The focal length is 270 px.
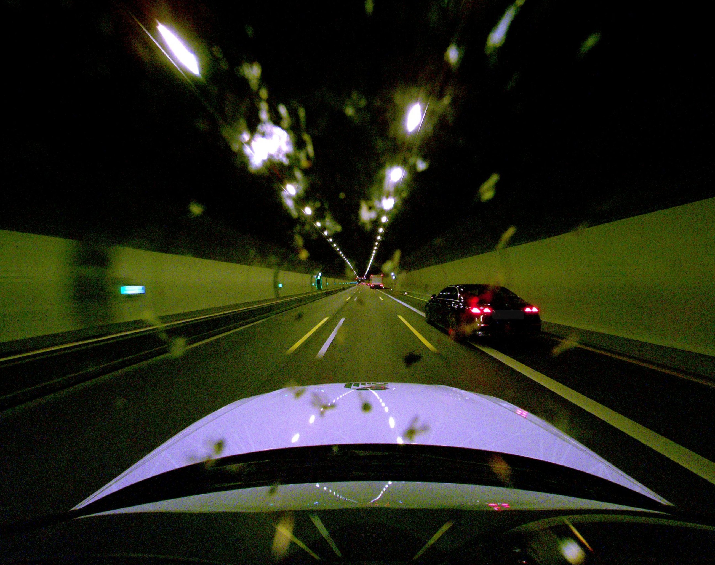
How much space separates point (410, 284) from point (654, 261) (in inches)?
1369

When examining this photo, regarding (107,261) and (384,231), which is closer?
(107,261)

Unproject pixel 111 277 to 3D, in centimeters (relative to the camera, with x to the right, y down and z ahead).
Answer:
(-995, -11, 1061)

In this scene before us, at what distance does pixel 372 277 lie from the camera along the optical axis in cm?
6430

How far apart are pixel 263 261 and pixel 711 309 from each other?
25937mm

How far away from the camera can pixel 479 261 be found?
15561 mm

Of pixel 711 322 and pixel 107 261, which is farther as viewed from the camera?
pixel 107 261

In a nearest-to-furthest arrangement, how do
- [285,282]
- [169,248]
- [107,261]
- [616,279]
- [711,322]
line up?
[711,322], [616,279], [107,261], [169,248], [285,282]

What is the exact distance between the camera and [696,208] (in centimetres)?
526

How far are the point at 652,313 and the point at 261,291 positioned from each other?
83.3ft

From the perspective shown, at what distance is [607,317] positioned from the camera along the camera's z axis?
731 cm

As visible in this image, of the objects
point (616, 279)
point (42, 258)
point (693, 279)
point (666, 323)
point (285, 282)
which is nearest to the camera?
point (693, 279)

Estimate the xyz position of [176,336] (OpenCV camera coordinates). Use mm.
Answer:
(-4596, 1371, 6621)

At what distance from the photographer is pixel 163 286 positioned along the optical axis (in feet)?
43.5

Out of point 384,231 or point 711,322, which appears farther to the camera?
point 384,231

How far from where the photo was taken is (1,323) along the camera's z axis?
7222mm

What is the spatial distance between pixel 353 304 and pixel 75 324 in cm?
1342

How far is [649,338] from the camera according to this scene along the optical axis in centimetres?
616

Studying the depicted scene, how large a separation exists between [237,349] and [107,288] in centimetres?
845

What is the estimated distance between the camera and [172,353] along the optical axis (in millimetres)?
5831

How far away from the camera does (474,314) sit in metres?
5.77

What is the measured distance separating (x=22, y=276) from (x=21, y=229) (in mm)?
1335

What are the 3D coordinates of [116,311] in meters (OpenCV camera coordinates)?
(-9.72, 1.17, 10.58)
